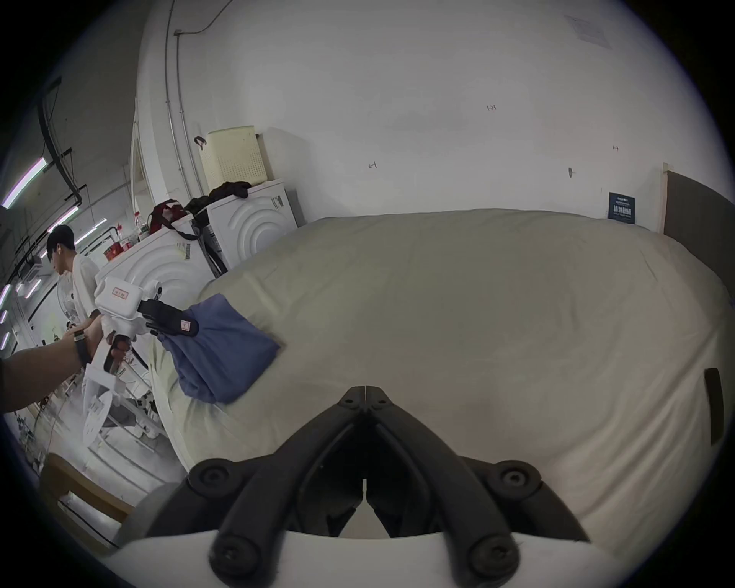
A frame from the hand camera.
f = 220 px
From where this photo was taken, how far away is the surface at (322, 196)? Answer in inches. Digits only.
50.6
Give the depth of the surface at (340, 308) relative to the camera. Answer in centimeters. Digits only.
40.4
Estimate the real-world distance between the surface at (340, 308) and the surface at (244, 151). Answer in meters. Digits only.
1.426
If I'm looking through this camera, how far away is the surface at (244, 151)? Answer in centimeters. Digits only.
109.2
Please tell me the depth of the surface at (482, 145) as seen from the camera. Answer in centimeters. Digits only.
71.4
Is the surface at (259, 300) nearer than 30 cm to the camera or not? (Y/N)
N
